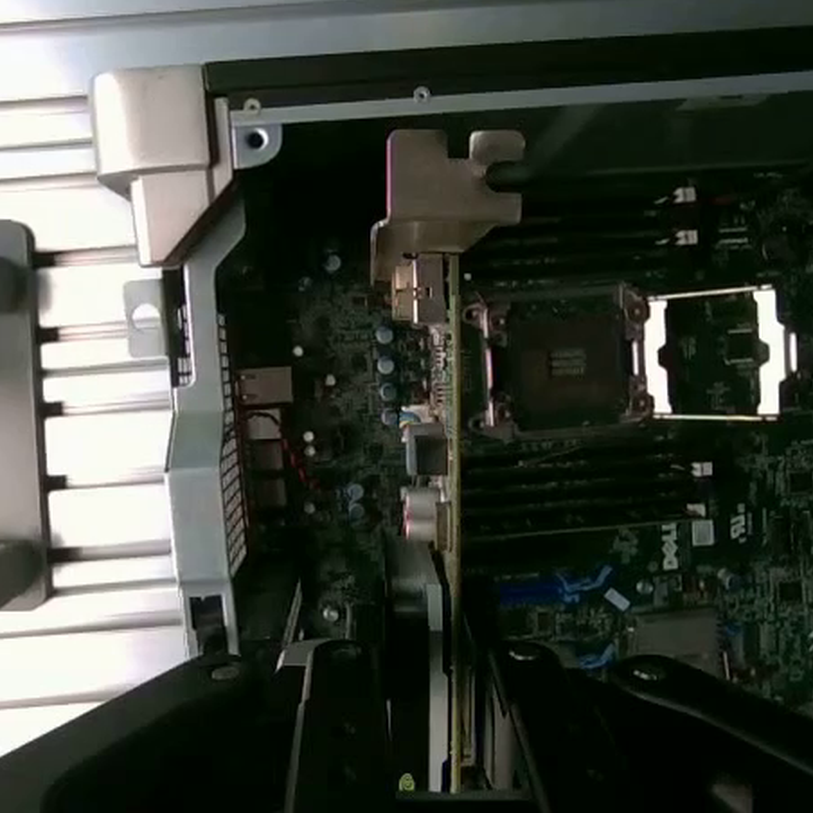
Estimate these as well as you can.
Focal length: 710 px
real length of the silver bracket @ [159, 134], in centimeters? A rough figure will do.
around 6 cm
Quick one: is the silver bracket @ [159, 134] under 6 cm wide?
yes
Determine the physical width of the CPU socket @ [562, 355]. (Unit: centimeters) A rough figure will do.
Just about 8 cm.
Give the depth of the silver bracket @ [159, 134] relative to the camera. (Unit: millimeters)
Estimated at 205 mm.
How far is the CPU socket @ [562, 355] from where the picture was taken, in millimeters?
360 mm.
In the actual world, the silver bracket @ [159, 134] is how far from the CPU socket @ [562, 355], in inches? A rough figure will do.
It comes to 9 in.
